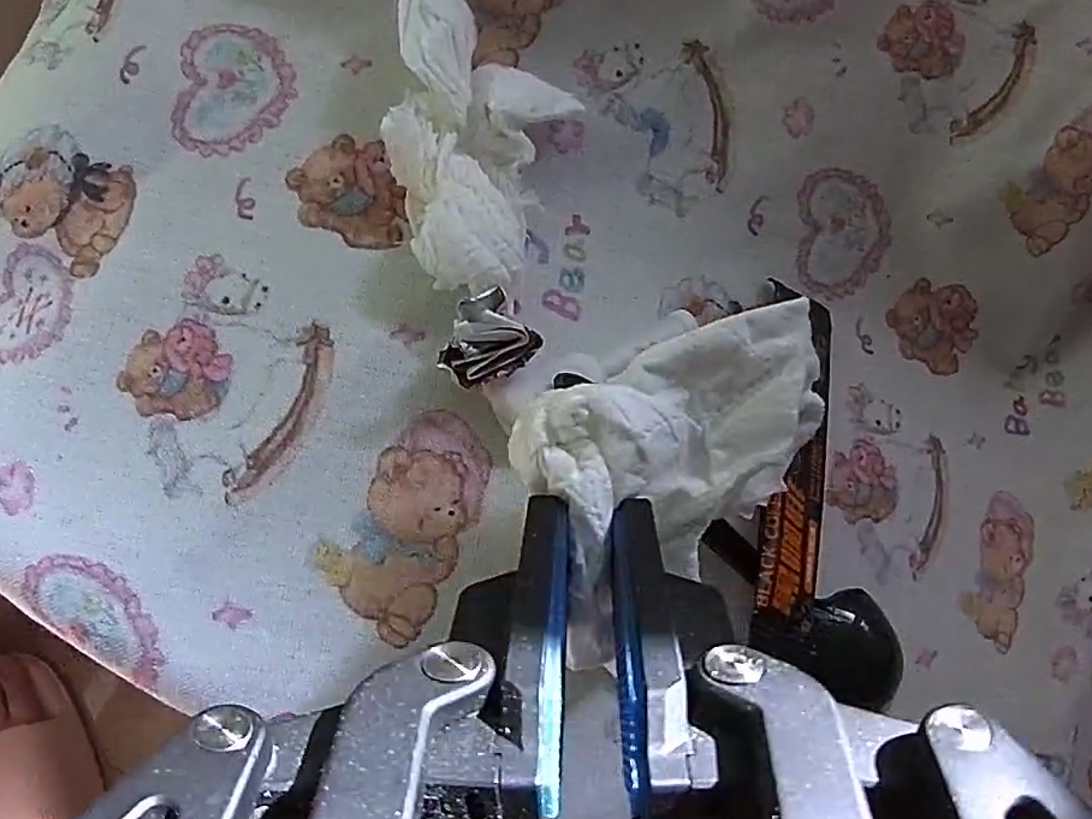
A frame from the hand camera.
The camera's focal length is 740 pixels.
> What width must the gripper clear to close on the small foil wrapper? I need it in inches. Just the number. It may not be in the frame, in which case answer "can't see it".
0.7
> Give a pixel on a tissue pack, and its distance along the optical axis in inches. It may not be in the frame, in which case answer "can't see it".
can't see it
